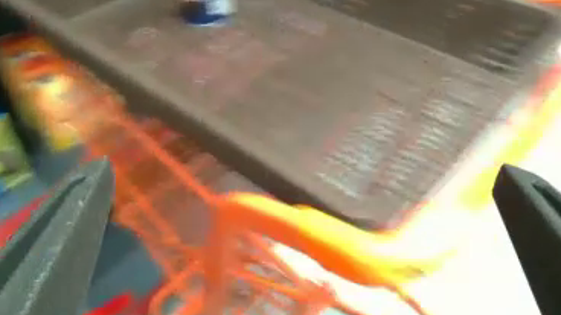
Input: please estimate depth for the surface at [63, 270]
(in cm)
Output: ~9.0 centimetres
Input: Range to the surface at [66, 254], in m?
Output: ~0.091 metres
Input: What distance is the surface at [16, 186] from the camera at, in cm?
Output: ~70.2 centimetres
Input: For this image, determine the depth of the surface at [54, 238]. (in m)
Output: ~0.091 metres
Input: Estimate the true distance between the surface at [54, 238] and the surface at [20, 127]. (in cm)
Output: ~74.1 centimetres
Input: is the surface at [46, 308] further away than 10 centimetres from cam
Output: no
